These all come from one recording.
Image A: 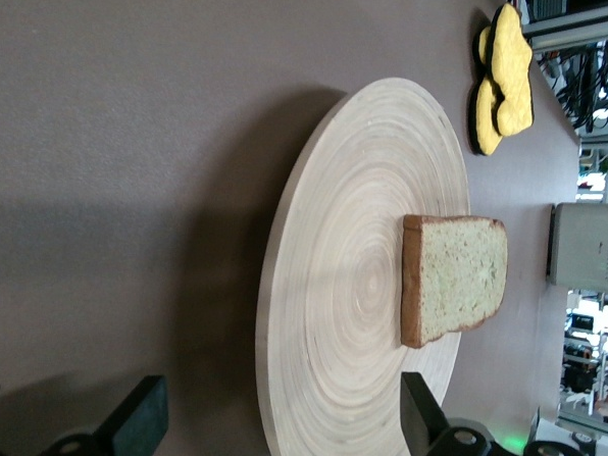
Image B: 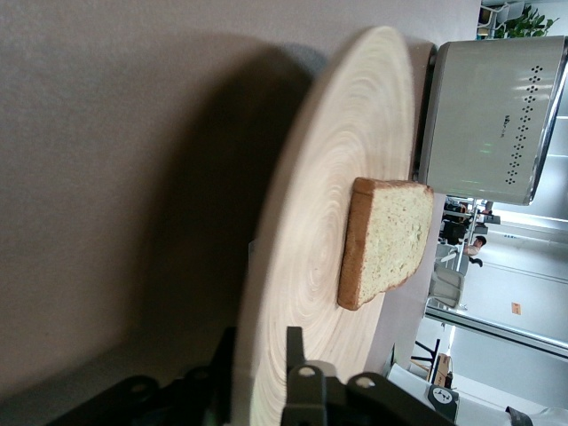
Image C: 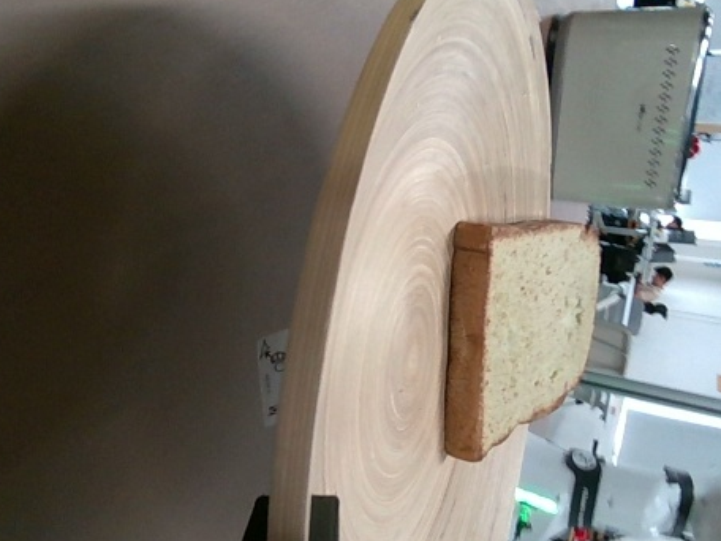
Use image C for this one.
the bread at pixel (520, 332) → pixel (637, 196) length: 62.8 cm.
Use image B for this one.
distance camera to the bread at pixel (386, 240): 31.0 cm.
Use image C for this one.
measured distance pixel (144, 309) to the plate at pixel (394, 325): 9.7 cm.
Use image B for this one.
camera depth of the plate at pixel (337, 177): 24.2 cm.
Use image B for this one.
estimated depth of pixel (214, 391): 11.0 cm.
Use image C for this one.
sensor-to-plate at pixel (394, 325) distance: 21.4 cm.
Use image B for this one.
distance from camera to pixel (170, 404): 10.3 cm.
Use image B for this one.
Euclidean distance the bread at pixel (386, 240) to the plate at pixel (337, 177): 9.9 cm.
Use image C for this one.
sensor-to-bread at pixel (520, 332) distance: 27.3 cm.
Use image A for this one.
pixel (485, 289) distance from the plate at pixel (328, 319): 21.1 cm.
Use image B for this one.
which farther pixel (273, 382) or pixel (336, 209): Pixel (336, 209).
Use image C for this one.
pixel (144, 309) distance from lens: 23.2 cm.
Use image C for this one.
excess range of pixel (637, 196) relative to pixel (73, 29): 62.7 cm.
